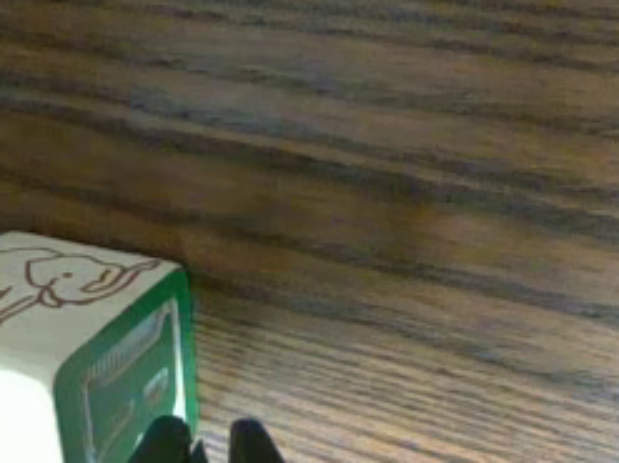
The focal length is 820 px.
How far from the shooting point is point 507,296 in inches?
3.83

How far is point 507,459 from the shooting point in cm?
10.6

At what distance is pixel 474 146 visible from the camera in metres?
0.092

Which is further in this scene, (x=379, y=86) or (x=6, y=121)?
(x=6, y=121)

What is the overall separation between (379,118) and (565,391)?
0.124ft

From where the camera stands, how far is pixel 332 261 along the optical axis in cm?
10.4

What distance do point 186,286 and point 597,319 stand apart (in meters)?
0.052

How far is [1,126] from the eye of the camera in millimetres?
117

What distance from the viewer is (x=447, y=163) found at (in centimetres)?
9.4

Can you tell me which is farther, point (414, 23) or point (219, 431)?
point (219, 431)

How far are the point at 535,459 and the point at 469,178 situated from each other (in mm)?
36

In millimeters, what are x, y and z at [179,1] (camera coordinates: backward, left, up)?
(-98, 16, 29)

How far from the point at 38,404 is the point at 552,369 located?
59 millimetres

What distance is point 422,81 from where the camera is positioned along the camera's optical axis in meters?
0.091

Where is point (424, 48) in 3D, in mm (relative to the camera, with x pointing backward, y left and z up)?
(-90, -12, 20)

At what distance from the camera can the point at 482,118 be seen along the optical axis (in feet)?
0.296

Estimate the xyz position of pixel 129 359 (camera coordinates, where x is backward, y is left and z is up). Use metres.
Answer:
(-0.102, 0.023, -0.016)

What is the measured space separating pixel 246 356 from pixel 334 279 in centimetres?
2.0

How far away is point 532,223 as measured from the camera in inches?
3.65
